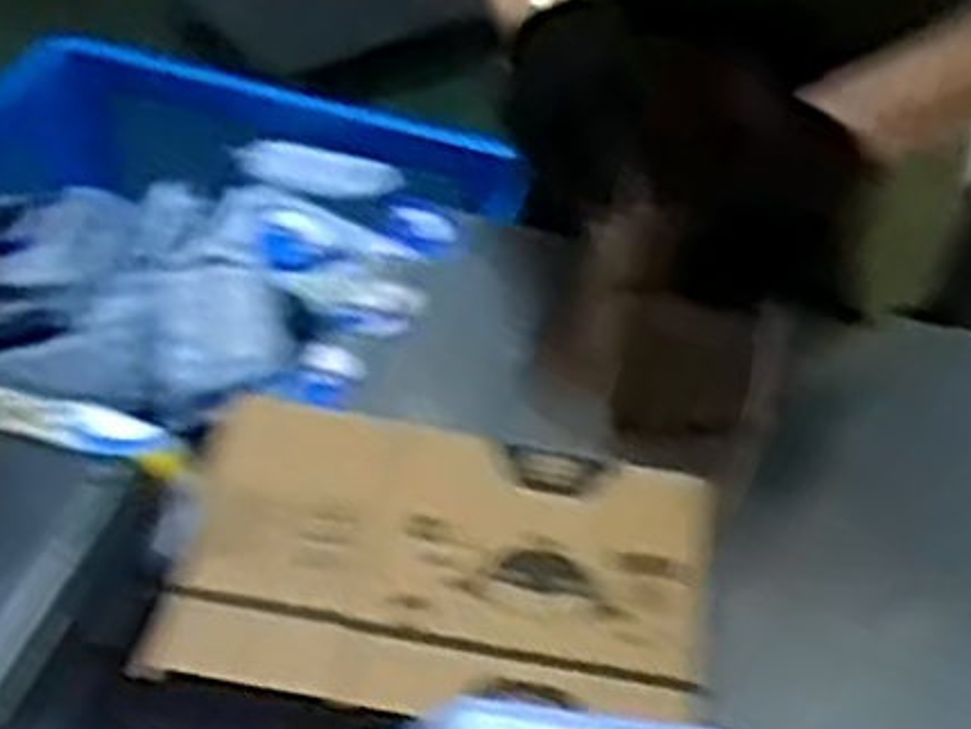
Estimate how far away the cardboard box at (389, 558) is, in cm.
87.6
